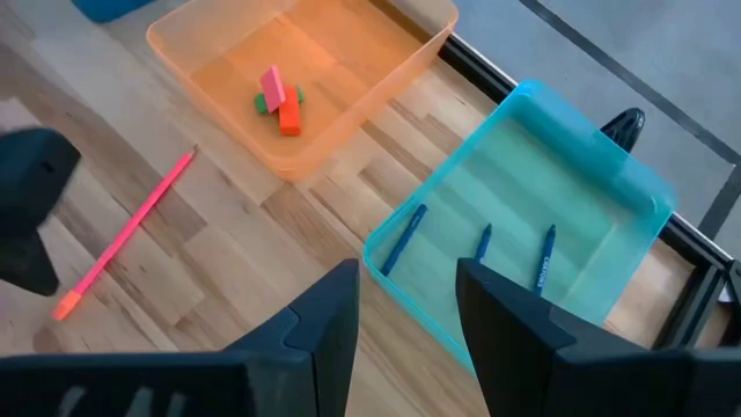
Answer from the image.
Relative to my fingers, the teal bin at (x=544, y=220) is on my right.
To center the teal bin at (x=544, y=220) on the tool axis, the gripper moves 0.167 m to the right and 0.096 m down.
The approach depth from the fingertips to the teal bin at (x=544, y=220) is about 0.274 m.
